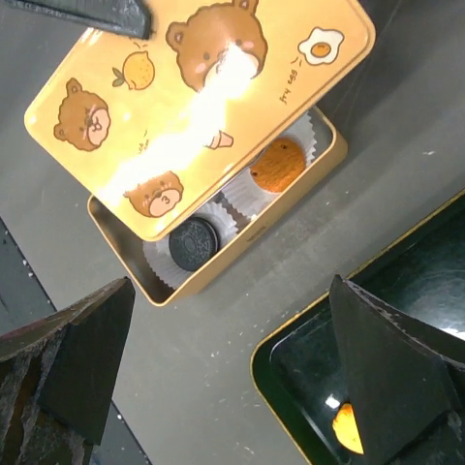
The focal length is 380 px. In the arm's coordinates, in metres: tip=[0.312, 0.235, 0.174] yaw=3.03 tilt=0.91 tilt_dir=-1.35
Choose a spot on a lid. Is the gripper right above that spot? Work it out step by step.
Lid: pixel (154, 121)
Where the gripper would land: (313, 256)
Error right in the image ≈ -0.075 m
Error up in the image ≈ 0.085 m
Image right, in the arm's axes = (cos(yaw), sin(yaw)) = (cos(3.03), sin(3.03)) = (-0.994, 0.111)
Image up, in the arm's axes = (-sin(yaw), cos(yaw)) = (-0.111, -0.994)
Move = error right × image right + error up × image up = -0.075 × (-0.994, 0.111) + 0.085 × (-0.111, -0.994) = (0.065, -0.093) m
New position = tip + move = (0.312, 0.235) + (0.065, -0.093) = (0.377, 0.142) m
Length of the move = √(0.065² + (-0.093)²) = 0.113 m
Lined up (within 0.02 m)? 0.113 ≥ 0.02, so no
